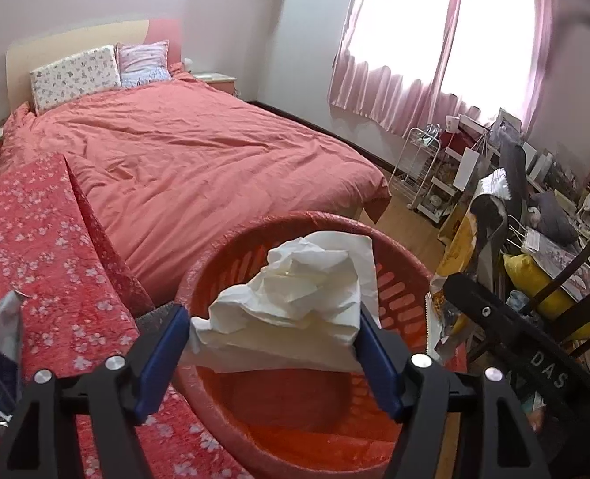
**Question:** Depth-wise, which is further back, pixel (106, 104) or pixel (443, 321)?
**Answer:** Pixel (106, 104).

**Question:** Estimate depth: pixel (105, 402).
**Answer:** 47mm.

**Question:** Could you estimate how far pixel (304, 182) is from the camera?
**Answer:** 846mm.

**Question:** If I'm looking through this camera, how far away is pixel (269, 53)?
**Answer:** 2493mm.

